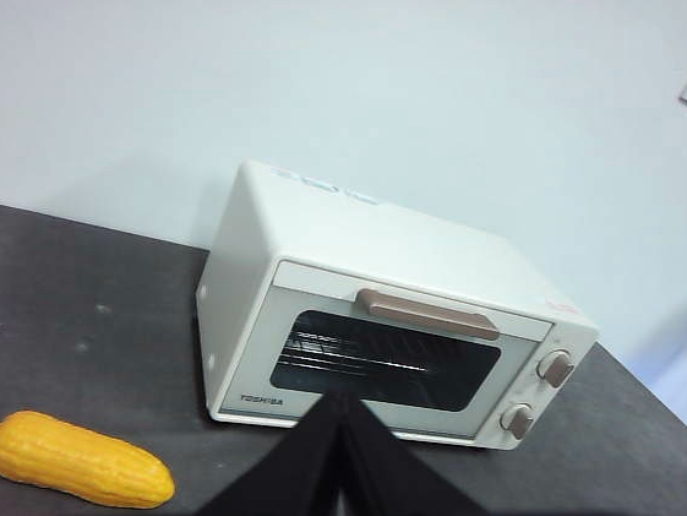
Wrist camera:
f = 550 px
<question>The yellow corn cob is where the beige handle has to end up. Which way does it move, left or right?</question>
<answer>Left</answer>
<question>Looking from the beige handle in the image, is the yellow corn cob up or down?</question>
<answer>Down</answer>
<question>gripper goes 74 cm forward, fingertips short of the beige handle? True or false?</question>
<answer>False</answer>
